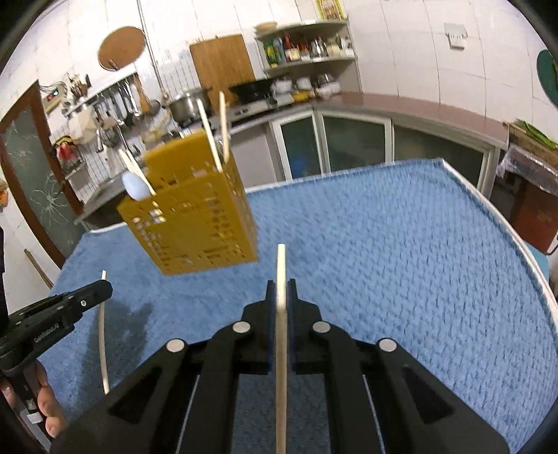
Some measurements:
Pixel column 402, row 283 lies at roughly 7.9in from the camera.
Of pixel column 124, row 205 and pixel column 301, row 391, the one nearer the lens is pixel column 301, row 391.
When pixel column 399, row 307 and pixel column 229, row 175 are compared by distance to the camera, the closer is pixel column 399, row 307.
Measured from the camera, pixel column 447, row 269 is 7.6in away.
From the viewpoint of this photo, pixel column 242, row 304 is 9.0in away.
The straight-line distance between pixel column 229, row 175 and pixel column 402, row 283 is 8.7in.
